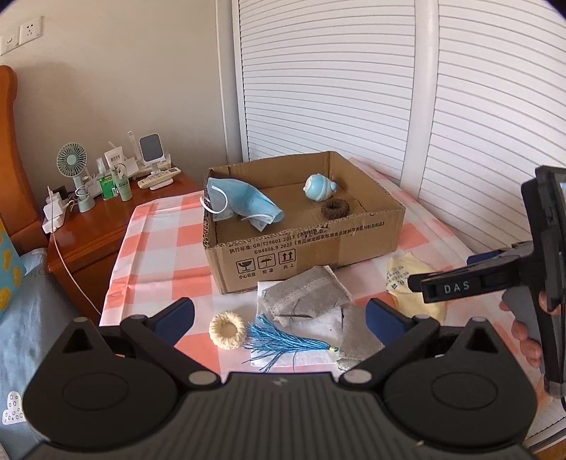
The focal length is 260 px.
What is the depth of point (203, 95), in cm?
92.0
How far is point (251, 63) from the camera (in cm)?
82.7
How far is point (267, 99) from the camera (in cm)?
85.4
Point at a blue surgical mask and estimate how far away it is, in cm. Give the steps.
Position in the image: (254, 205)
Opposite edges: (208, 196), (283, 213)
Size in pixels = sqrt((283 - 208)^2 + (213 - 196)^2) = 77 px
Physical size: about 11.0 cm
Distance = focal length * physical size / size in pixels = 260 * 11.0 / 77 = 37.1 cm
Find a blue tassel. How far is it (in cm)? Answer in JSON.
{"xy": [266, 339], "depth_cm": 26.3}
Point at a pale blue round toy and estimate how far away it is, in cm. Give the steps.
Position in the image: (319, 187)
Opposite edges: (306, 181), (331, 195)
Size in pixels = sqrt((331 - 306)^2 + (195 - 181)^2) = 29 px
Physical size: about 5.0 cm
Distance = focal length * physical size / size in pixels = 260 * 5.0 / 29 = 44.8 cm
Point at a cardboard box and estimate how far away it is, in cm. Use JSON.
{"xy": [244, 256], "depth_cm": 29.1}
